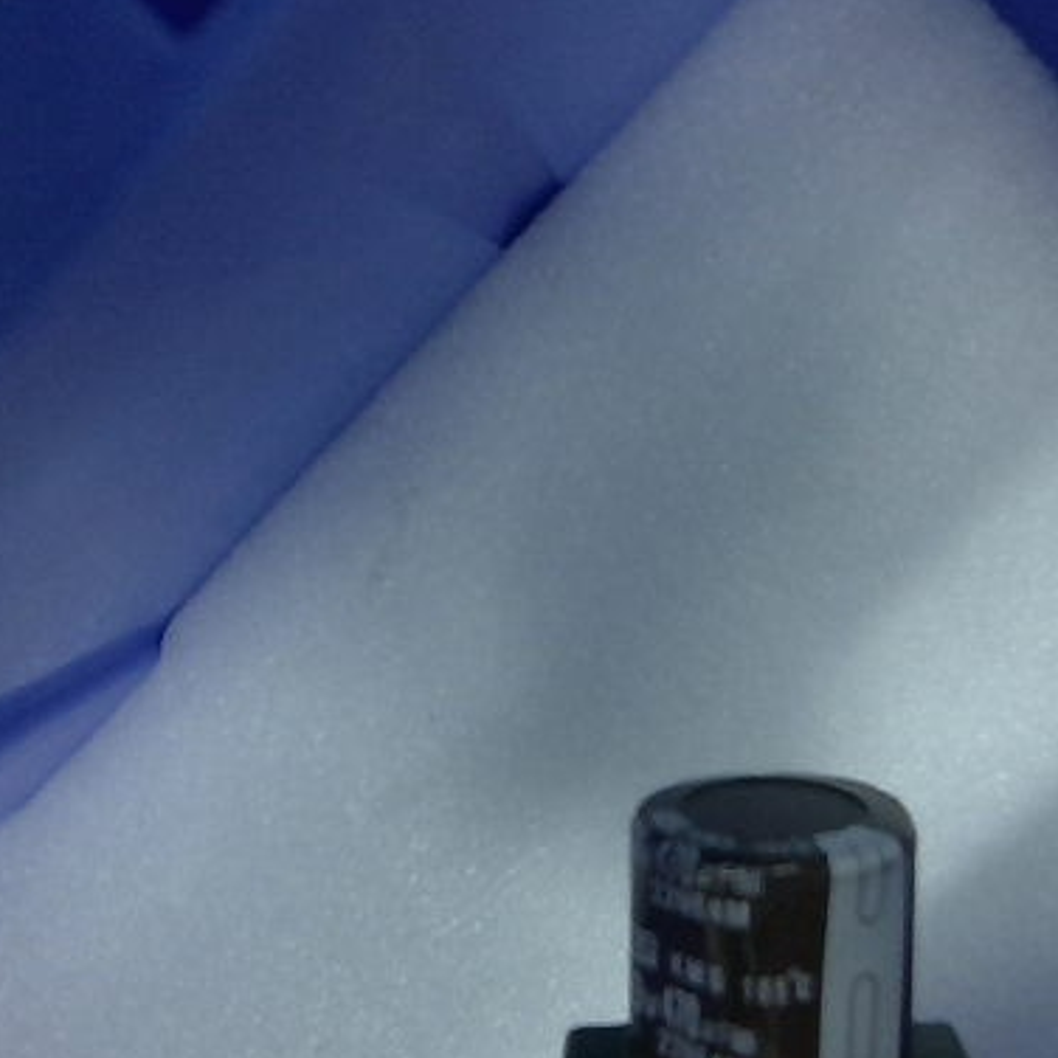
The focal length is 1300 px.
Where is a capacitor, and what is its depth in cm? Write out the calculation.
Position in the image: (772, 882)
Edge pixels: (631, 1035), (904, 1035)
Size in pixels = 904 - 631 = 273 px
Real size ≈ 2.8 cm
Distance from the camera = focal length · real size / size in pixels = 1300 · 2.8 / 273 = 13.3 cm
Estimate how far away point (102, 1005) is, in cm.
22.6
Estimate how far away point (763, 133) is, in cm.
19.6
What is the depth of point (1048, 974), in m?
0.225
